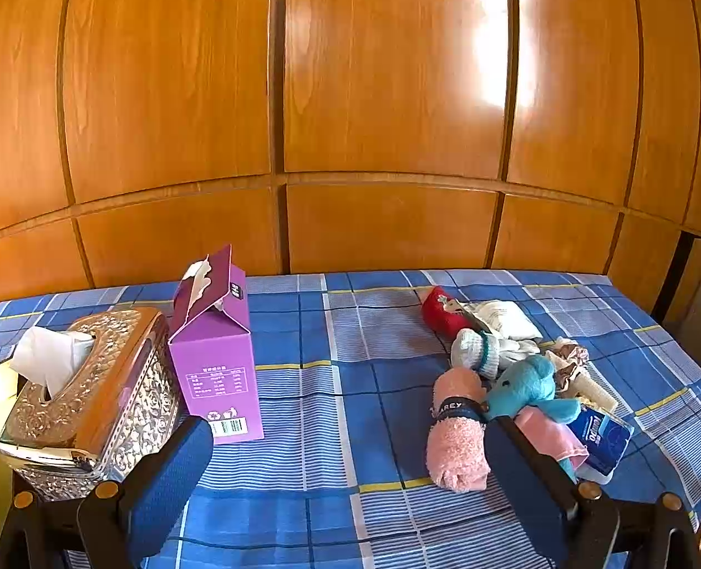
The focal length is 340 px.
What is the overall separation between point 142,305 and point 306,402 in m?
0.325

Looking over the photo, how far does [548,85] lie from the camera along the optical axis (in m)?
0.472

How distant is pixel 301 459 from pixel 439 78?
550mm

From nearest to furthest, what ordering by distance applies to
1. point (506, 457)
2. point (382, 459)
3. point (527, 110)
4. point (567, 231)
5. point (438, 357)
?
1. point (506, 457)
2. point (382, 459)
3. point (438, 357)
4. point (527, 110)
5. point (567, 231)

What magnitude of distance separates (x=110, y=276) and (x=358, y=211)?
46.9cm

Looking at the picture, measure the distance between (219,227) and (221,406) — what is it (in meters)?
0.359

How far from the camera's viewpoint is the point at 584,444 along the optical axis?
220mm

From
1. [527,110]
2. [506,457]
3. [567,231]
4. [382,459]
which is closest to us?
[506,457]

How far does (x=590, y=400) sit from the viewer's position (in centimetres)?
26.8

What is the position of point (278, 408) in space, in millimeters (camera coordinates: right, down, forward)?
(-70, 119, 308)

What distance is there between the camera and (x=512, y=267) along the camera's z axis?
0.647 metres

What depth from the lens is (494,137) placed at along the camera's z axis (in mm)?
518

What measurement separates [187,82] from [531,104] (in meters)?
0.569

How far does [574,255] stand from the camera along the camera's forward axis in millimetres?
657

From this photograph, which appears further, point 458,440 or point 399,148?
point 399,148

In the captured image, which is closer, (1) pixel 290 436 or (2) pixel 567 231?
(1) pixel 290 436

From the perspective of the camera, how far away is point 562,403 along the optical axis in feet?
0.750

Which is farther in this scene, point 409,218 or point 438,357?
point 409,218

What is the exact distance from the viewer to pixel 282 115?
0.461 meters

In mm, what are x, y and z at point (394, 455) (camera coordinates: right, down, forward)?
(38, 147, 268)

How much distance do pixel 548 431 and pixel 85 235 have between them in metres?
0.715

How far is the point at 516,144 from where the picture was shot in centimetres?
52.7

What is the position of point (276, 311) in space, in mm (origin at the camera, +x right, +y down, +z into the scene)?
(-100, 36, 454)
